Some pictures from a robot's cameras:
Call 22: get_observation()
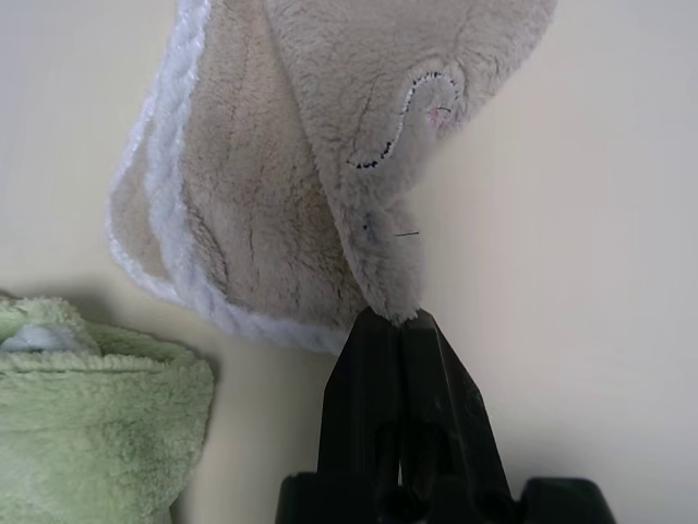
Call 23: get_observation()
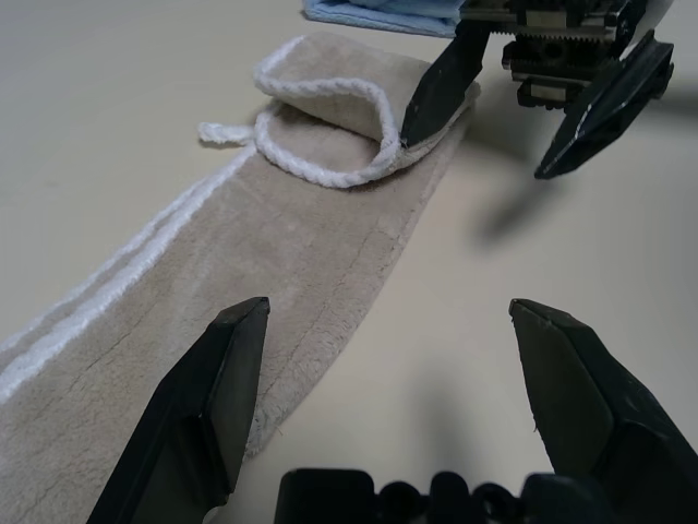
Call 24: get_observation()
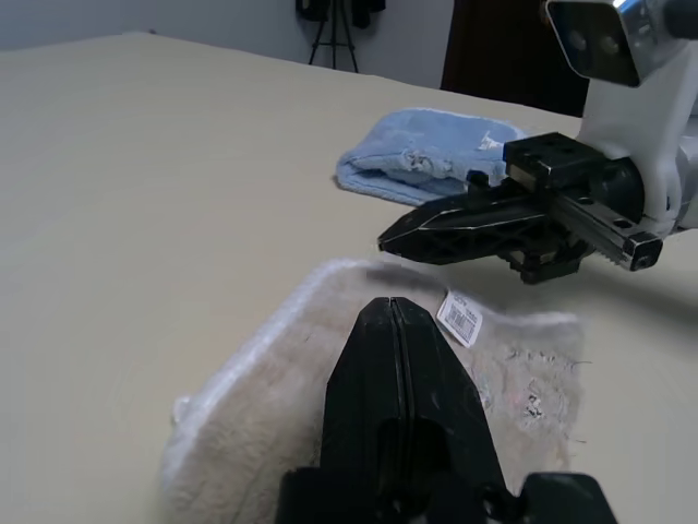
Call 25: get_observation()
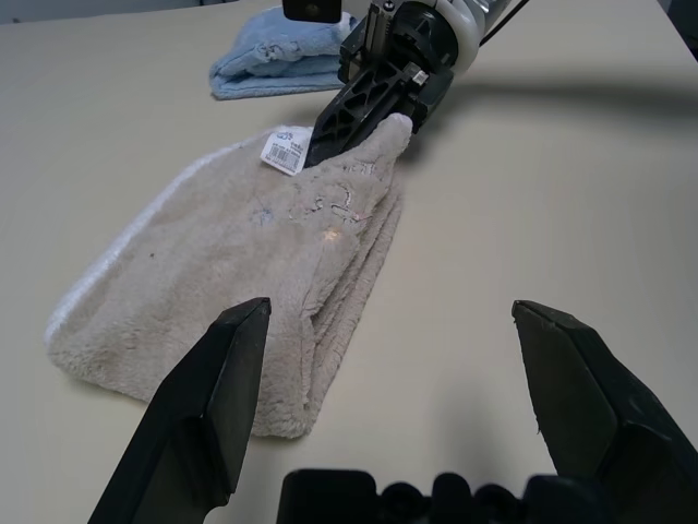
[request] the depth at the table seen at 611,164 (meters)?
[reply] 0.269 meters
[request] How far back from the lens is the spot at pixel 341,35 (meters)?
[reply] 0.374 meters
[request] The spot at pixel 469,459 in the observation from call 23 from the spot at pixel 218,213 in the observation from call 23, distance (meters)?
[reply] 0.170 meters
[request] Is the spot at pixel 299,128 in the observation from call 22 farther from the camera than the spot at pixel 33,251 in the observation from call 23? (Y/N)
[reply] N
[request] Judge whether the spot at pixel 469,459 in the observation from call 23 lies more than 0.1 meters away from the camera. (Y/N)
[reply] Y
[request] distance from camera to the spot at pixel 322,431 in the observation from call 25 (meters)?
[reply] 0.179 meters
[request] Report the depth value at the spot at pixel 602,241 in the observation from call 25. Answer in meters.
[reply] 0.227 meters
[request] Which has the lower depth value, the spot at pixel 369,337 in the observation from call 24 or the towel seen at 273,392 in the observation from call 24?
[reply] The spot at pixel 369,337 in the observation from call 24
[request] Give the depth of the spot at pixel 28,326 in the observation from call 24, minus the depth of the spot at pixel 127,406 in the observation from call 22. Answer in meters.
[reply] 0.130 meters
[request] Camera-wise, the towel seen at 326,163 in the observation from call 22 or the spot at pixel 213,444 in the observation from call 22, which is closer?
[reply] The towel seen at 326,163 in the observation from call 22
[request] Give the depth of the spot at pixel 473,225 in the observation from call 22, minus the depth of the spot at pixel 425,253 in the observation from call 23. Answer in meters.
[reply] -0.091 meters
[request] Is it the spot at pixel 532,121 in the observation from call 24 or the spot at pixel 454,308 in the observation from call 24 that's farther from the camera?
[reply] The spot at pixel 532,121 in the observation from call 24
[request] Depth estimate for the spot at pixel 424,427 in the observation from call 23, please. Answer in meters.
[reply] 0.169 meters
